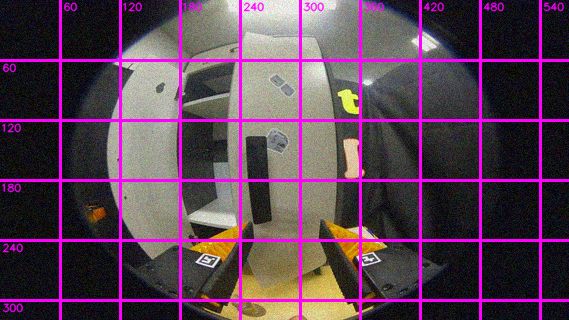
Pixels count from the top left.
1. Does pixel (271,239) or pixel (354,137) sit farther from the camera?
Pixel (354,137) is more distant.
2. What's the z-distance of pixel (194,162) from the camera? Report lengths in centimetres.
Roughly 50.0 cm.
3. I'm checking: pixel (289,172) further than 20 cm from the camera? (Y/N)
Y
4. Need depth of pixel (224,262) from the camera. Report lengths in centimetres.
It's about 6.6 cm away.
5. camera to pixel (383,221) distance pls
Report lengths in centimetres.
The depth is 84.7 cm.
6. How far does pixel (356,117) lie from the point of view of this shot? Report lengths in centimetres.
The camera is 100.1 cm from pixel (356,117).
